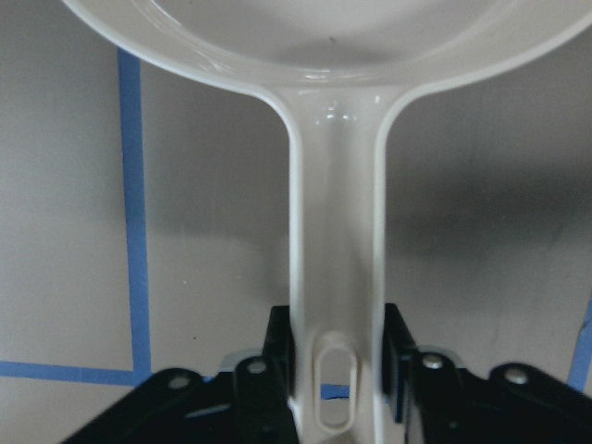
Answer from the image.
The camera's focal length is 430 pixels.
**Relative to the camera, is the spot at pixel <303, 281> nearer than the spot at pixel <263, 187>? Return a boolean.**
True

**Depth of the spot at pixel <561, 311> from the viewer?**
22.4 centimetres.

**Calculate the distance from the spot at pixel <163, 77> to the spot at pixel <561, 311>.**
22.9 centimetres.

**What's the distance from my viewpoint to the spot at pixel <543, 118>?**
19.8 centimetres.

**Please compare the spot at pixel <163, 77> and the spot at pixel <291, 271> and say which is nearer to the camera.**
The spot at pixel <291, 271>.

